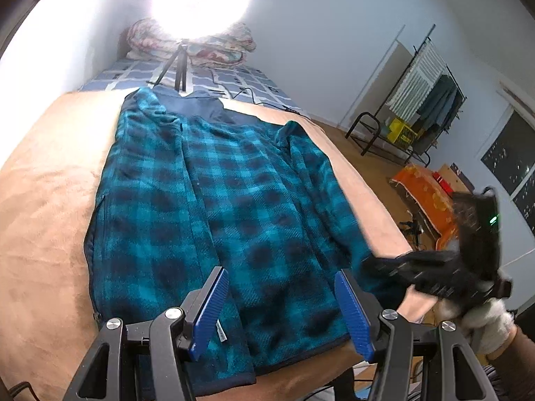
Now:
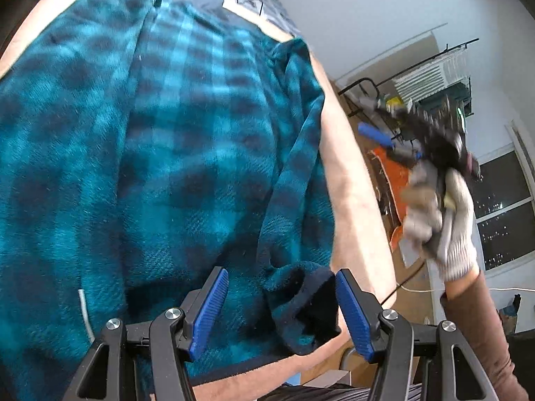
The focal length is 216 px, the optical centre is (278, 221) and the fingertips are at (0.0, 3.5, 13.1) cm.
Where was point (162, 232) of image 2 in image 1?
[248, 282]
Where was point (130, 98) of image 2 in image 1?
[204, 212]
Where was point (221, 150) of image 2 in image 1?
[268, 230]
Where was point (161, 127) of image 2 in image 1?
[228, 225]
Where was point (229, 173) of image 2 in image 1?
[277, 243]
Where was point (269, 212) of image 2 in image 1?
[308, 259]
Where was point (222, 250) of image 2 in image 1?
[284, 286]
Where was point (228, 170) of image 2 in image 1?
[276, 241]
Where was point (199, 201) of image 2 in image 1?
[264, 263]
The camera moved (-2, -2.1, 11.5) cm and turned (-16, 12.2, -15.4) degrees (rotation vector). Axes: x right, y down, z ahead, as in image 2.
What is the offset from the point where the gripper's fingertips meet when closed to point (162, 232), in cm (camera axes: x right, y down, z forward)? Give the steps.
Match in image 1: (248, 282)
Lens distortion: too large to triangulate
Depth ≈ 12.4 cm
Right of the camera ≈ -7.4 cm
Down from the camera ≈ 0.7 cm
From the fingertips = (right, down, depth) − fingertips = (-7.4, 0.7, 12.4) − (0.0, 3.5, 13.1) = (-7.4, -2.8, -0.7) cm
If I closed now, would that point be between the fingertips? no
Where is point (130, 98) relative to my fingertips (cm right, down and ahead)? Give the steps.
Match in image 1: (204, 212)
Lens distortion: too large to triangulate
Depth ≈ 12.2 cm
Right of the camera ≈ -11.9 cm
Down from the camera ≈ -9.9 cm
From the fingertips = (right, down, depth) − fingertips = (-11.9, -9.9, 12.2) − (0.0, 3.5, 13.1) = (-11.9, -13.4, -0.9) cm
If I closed now, would that point be between the fingertips? no
